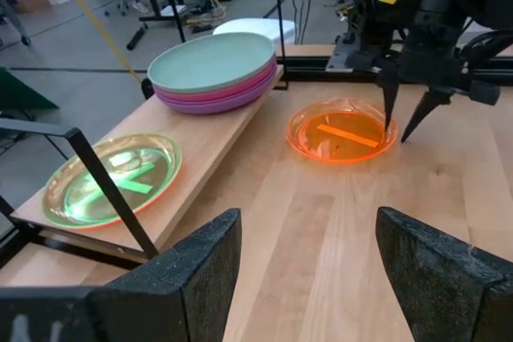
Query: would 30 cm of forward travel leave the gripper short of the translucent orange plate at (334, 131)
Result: yes
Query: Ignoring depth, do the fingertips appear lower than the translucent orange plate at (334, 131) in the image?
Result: yes
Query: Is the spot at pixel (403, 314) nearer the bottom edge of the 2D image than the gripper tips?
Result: yes
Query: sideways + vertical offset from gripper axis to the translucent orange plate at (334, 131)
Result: right: 2.8 in, then down: 2.0 in
